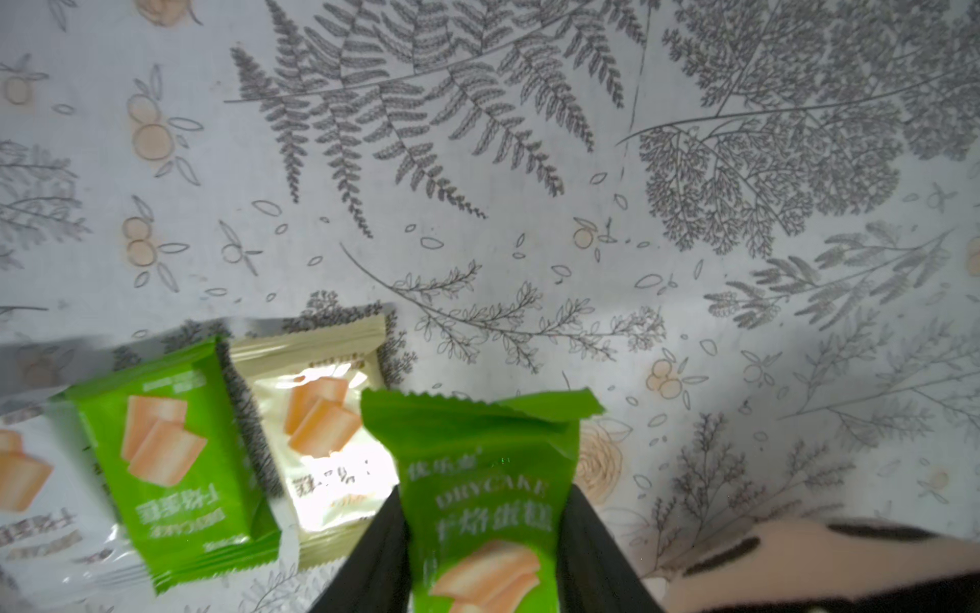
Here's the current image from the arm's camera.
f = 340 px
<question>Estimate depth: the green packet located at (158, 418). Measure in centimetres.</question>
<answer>It's 11.9cm away.</answer>
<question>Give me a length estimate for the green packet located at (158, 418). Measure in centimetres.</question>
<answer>Estimated 7.9cm.</answer>
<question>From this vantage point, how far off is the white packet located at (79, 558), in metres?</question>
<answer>About 0.129m.</answer>
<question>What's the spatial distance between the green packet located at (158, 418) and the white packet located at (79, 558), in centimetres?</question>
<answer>roughly 6.5cm</answer>
